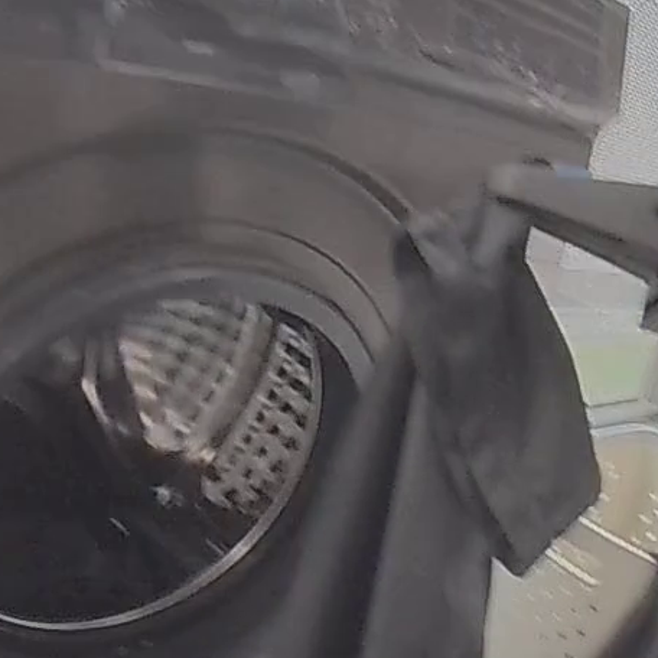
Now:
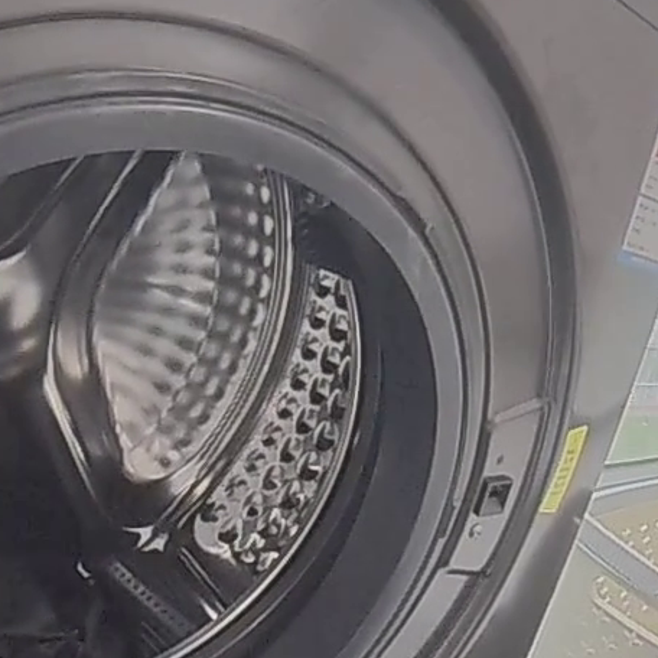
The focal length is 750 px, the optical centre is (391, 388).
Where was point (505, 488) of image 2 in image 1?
hidden
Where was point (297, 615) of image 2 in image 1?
[277, 551]
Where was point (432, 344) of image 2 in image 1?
[354, 381]
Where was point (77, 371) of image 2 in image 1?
[108, 370]
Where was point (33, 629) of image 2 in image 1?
[92, 571]
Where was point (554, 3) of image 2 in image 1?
[428, 155]
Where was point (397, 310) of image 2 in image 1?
[331, 360]
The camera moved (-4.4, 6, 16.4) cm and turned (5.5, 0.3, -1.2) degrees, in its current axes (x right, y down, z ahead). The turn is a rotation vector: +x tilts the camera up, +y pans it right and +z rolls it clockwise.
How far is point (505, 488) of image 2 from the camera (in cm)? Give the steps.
Match in image 1: hidden, so can't triangulate
Depth ≈ 40.1 cm
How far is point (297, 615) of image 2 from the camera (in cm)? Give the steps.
Match in image 1: (277, 551)
Lens distortion: small
Corrected for the turn = (277, 551) rotated by (-5.5, -0.3, 1.2) degrees = (266, 626)
Parallax in x = 266 - 297 = -31 px
Pixels from centre = 266 - 391 = -125 px
Depth = (focal length · move right - pixels from centre · move ahead) / parallax = (750 · (-4.4) - (-125) · 16.4) / (-31) = (-3300 - (-2050)) / (-31) = -1250 / (-31) = 40.3 cm
